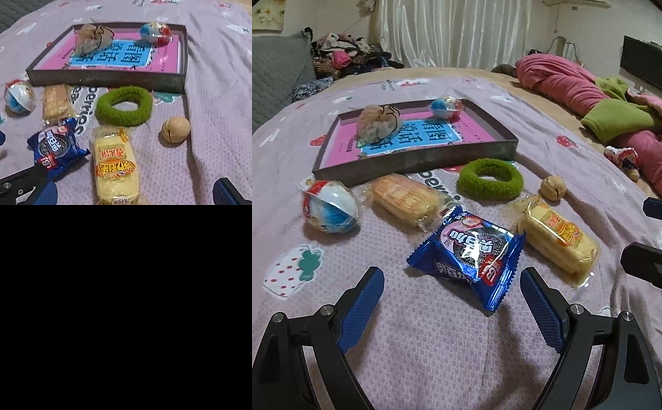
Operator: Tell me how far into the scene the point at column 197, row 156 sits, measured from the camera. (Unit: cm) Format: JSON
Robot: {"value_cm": 18.7}
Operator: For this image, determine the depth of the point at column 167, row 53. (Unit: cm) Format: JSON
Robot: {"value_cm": 39.7}
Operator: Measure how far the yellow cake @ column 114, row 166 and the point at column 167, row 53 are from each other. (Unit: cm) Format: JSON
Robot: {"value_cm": 29.2}
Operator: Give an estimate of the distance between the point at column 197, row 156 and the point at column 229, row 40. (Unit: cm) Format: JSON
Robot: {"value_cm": 38.0}
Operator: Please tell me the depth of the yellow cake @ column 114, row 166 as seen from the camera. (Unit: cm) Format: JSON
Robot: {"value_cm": 17.5}
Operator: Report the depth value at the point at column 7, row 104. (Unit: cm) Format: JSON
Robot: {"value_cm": 27.9}
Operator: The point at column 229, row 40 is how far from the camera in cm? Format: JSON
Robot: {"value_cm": 43.4}
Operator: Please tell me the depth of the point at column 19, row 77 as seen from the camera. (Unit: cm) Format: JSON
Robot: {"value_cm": 38.9}
